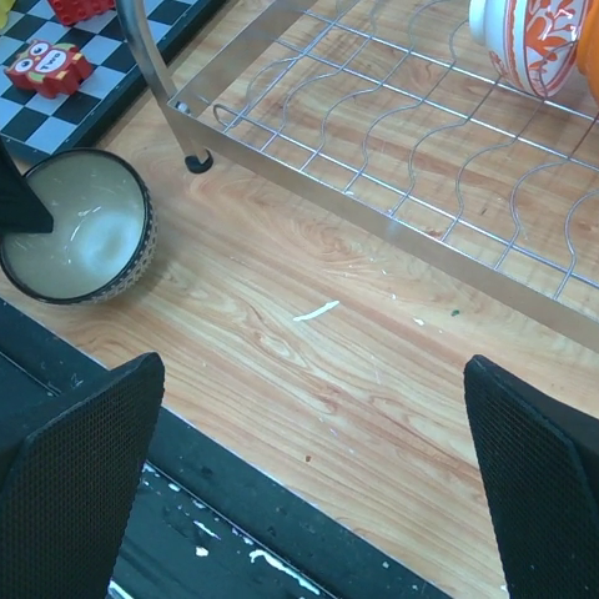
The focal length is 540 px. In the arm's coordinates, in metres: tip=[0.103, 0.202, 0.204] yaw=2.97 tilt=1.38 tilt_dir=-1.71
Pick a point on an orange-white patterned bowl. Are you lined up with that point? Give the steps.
Orange-white patterned bowl: pixel (527, 30)
Going straight down, the gripper lands at: (374, 489)
Error right in the picture ≈ 0.114 m
Error up in the picture ≈ 0.256 m
Picture right, in the arm's axes = (cos(yaw), sin(yaw)) = (cos(2.97), sin(2.97)) = (-0.985, 0.171)
Picture up, in the arm's axes = (-sin(yaw), cos(yaw)) = (-0.171, -0.985)
Move = error right · picture right + error up · picture up = 0.114 · (-0.985, 0.171) + 0.256 · (-0.171, -0.985) = (-0.156, -0.233) m
Goal = tip + move = (0.103, 0.202) + (-0.156, -0.233) = (-0.053, -0.031) m
Distance to move = √((-0.156)² + (-0.233)²) = 0.280 m
Lined up (within 0.02 m)? 0.280 ≥ 0.02, so no
